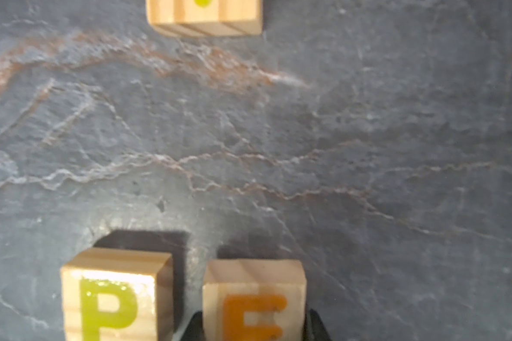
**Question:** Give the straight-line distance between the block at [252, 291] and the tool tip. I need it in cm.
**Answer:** ~2.2 centimetres.

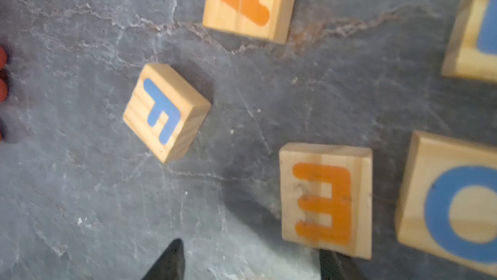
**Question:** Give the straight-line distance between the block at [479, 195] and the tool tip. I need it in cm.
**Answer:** ~7.2 centimetres.

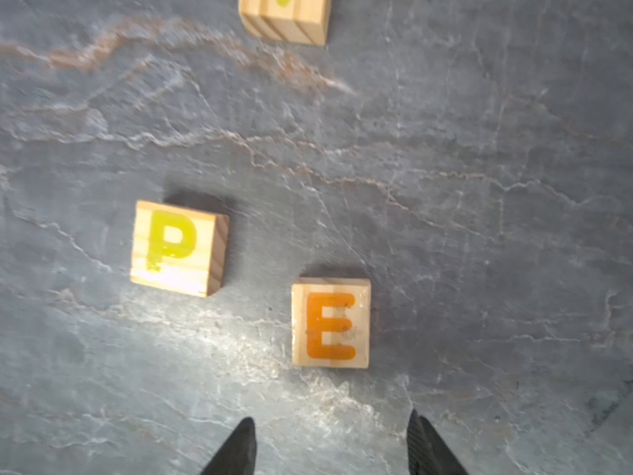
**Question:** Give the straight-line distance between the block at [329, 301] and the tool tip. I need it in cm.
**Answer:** ~4.1 centimetres.

